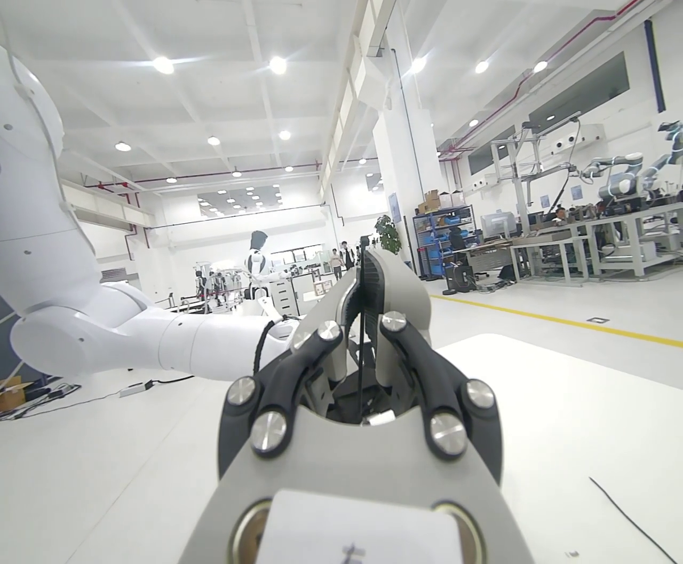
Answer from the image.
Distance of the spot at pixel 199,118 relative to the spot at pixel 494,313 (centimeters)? roughly 644.1 centimeters
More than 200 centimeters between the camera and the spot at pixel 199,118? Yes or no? yes
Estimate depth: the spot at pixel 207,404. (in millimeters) roughly 2069 millimeters
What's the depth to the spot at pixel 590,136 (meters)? roughly 4.741 meters
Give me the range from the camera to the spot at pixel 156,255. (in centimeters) roughly 650.8 centimeters
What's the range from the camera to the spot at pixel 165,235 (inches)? roughly 257.7 inches
